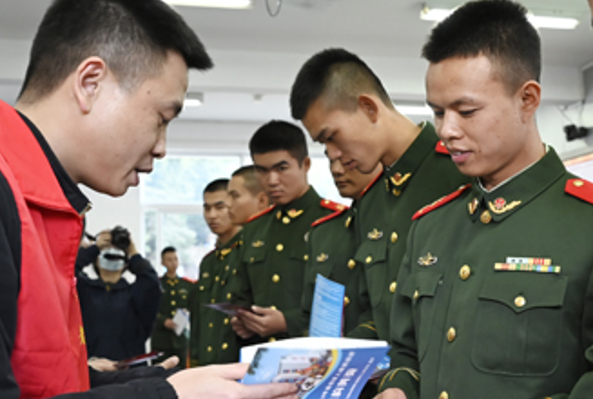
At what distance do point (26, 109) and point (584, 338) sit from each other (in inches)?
46.7

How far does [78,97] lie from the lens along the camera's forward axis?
1.36 m

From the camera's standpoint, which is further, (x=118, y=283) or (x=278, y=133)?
(x=118, y=283)

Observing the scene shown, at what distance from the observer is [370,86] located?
2.90 meters

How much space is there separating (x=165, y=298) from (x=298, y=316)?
5.28 meters

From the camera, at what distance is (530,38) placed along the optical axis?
1981 mm

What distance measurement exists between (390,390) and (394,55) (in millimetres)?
7020

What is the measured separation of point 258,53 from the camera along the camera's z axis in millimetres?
8171

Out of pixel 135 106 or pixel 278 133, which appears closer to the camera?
pixel 135 106

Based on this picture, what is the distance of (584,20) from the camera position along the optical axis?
7180 mm

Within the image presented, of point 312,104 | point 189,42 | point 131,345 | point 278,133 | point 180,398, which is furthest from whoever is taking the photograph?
point 131,345

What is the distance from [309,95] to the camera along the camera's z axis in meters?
2.96

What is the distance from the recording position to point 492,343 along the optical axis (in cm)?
165

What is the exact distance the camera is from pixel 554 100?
891 centimetres

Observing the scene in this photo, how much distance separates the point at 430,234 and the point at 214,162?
10.5 m

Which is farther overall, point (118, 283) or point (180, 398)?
point (118, 283)

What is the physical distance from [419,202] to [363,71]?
644 mm

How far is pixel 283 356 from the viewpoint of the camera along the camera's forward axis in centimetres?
120

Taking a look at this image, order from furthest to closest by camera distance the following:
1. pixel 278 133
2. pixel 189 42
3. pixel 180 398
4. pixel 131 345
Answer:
pixel 131 345
pixel 278 133
pixel 189 42
pixel 180 398

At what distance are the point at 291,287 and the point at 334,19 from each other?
3.75 metres

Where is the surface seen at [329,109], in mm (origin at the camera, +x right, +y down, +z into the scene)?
(124, -337, 2891)

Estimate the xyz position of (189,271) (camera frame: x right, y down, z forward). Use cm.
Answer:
(-172, 116, 1249)

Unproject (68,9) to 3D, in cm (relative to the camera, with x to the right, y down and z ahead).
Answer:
(-42, -35, 145)
